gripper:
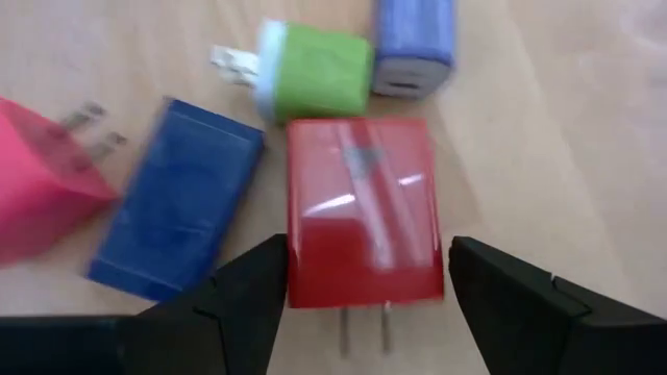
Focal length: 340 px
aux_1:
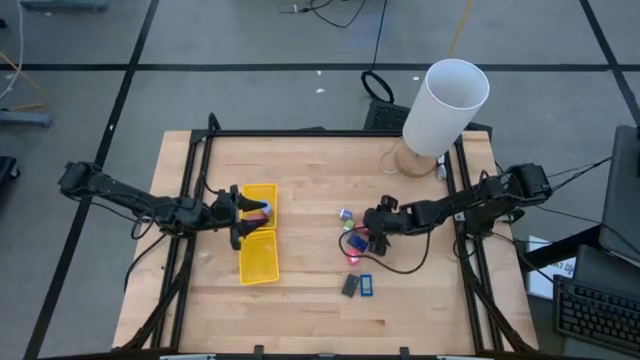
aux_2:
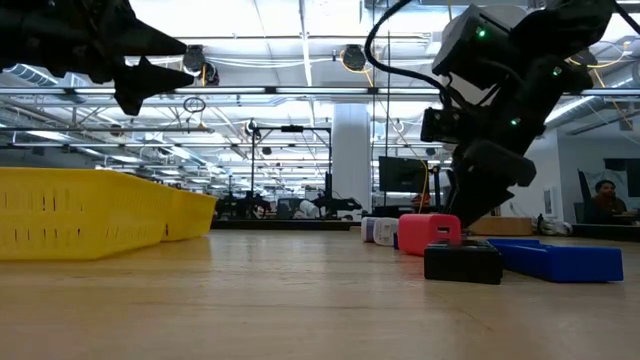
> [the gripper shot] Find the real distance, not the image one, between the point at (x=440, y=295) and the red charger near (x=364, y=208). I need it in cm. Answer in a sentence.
Taking depth into account, the point at (x=440, y=295) and the red charger near (x=364, y=208) are 3.1 cm apart.
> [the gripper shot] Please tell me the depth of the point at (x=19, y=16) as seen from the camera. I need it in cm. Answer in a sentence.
The range from the camera to the point at (x=19, y=16) is 12.8 cm.
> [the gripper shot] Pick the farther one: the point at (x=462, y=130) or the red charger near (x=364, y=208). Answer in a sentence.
Of the point at (x=462, y=130) and the red charger near (x=364, y=208), the more distant from the viewpoint is the point at (x=462, y=130).
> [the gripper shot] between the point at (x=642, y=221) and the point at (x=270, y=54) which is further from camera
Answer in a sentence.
Of the point at (x=642, y=221) and the point at (x=270, y=54), the camera is farther from the point at (x=642, y=221).
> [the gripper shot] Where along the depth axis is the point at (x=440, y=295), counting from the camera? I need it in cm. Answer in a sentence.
The camera sees the point at (x=440, y=295) at a depth of 9.1 cm.
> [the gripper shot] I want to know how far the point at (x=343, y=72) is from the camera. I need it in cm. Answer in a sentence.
Relative to the camera, the point at (x=343, y=72) sits at a depth of 10.1 cm.
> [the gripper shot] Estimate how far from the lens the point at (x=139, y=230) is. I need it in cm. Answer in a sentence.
The distance between the lens and the point at (x=139, y=230) is 9.8 cm.
